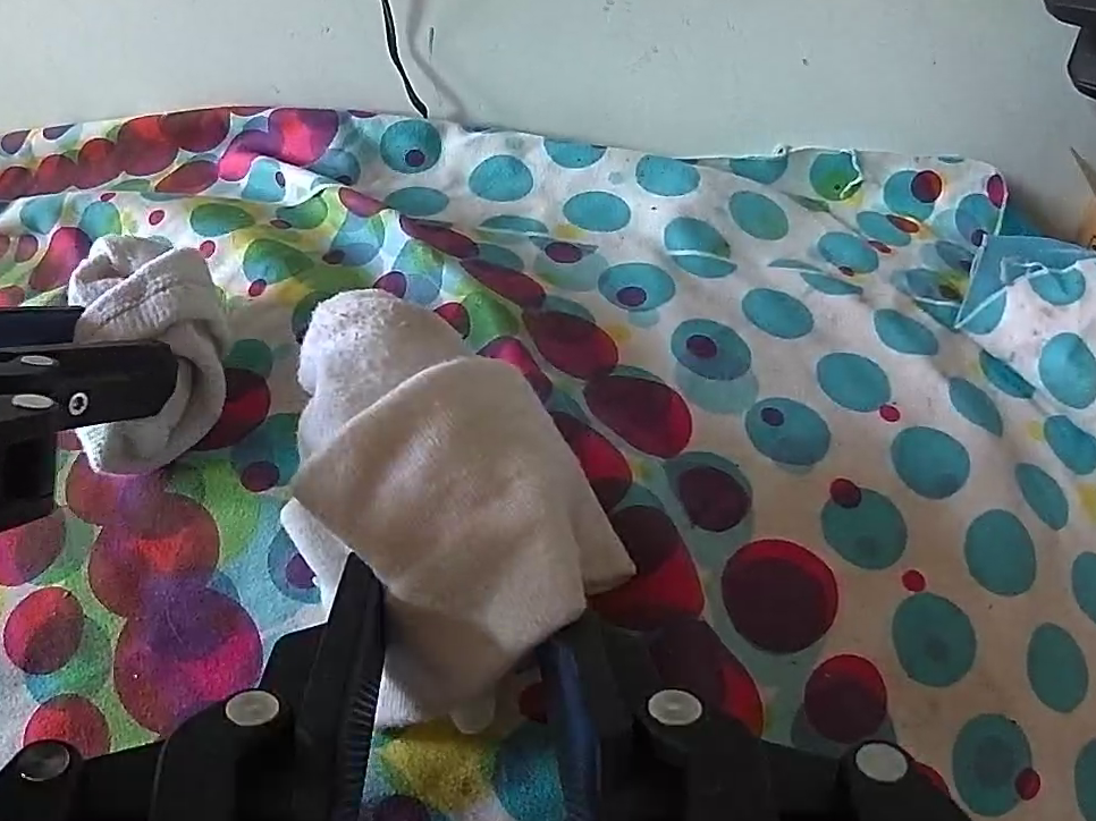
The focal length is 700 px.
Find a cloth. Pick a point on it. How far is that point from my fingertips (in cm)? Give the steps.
Where the fingertips would meet: pixel (463, 591), depth ≈ 12.9 cm
Cloth: pixel (438, 471), depth ≈ 10.8 cm
Ahead = object depth − fingertip depth = 10.8 − 12.9 = -2.1 cm
Right of the fingertips ≈ -0.4 cm
Down from the fingertips ≈ -2.5 cm
Distance = √(ahead² + right² + down²) = √((-2.1)² + (-0.4)² + (-2.5)²) = 3.3 cm
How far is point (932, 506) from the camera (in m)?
0.151
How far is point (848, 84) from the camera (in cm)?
22.5
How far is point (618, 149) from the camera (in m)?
0.269
